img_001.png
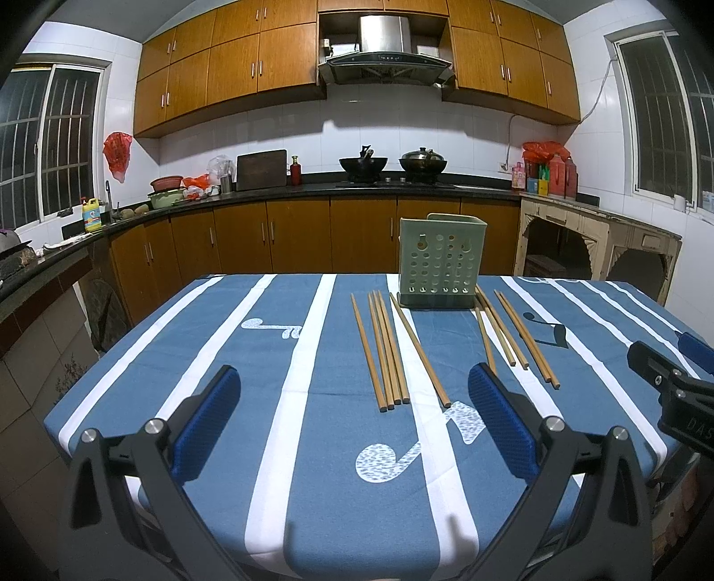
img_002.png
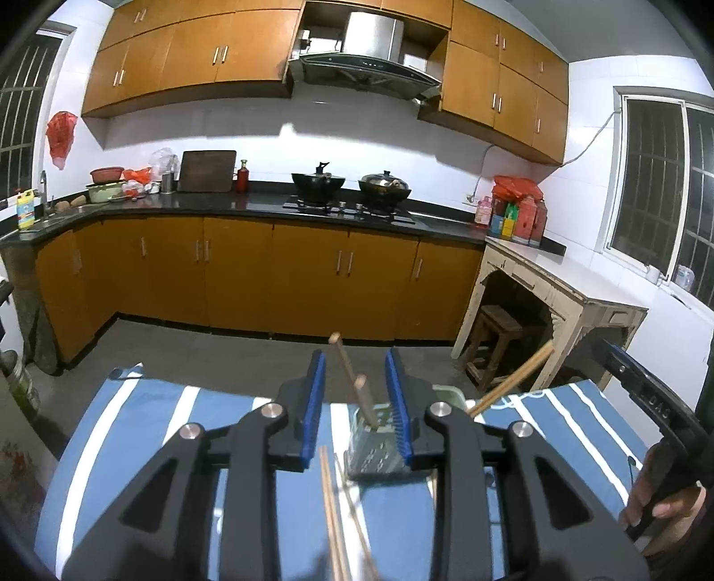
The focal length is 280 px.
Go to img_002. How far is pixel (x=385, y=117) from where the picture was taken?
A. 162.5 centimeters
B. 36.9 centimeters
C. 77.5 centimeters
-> A
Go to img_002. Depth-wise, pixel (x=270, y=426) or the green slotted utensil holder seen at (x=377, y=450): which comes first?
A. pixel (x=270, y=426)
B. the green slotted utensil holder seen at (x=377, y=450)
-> A
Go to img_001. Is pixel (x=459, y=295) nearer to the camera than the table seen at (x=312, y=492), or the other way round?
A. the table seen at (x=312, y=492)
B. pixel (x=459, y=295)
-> A
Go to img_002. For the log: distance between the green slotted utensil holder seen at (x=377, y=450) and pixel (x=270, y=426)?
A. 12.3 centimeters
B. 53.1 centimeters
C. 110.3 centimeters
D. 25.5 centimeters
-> D
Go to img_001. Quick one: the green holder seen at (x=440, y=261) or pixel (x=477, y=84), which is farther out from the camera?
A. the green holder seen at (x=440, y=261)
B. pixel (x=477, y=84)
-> B
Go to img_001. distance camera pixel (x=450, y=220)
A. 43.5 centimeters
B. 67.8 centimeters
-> A
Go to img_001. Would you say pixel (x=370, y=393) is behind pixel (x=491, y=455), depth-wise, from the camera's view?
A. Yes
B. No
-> A
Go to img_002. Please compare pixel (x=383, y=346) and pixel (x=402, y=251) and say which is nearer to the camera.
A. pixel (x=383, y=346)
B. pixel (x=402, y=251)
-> B
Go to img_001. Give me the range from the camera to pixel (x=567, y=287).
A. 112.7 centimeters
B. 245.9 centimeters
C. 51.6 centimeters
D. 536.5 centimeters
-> C
